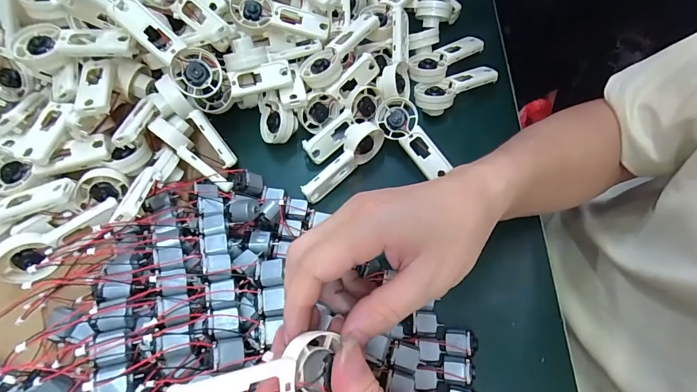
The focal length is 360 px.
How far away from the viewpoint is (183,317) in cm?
23.6

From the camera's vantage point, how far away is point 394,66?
0.358 metres

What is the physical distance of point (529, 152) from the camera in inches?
10.72

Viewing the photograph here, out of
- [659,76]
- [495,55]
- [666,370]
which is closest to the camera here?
[666,370]

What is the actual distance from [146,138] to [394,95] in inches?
9.20

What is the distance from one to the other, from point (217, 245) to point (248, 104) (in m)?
0.160

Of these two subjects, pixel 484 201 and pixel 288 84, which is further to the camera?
pixel 288 84

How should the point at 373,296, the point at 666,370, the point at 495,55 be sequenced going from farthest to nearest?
the point at 495,55 → the point at 666,370 → the point at 373,296

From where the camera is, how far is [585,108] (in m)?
0.335

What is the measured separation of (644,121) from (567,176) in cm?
8.2

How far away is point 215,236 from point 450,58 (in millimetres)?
289

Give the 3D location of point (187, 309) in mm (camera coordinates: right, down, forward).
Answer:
(-105, 74, 237)

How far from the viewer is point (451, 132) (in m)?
0.381

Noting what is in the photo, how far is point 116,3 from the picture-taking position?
27.8 cm

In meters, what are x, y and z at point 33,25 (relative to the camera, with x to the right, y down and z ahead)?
(-0.260, -0.141, 0.301)

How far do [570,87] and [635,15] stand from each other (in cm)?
17.7

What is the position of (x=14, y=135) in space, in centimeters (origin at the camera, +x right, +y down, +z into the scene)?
(-27.2, -4.9, 29.7)

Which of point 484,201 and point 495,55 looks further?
point 495,55

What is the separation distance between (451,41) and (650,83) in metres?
0.181

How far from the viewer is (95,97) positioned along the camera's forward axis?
0.955 feet

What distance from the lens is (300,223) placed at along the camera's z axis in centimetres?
32.3

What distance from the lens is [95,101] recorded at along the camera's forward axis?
0.288 metres
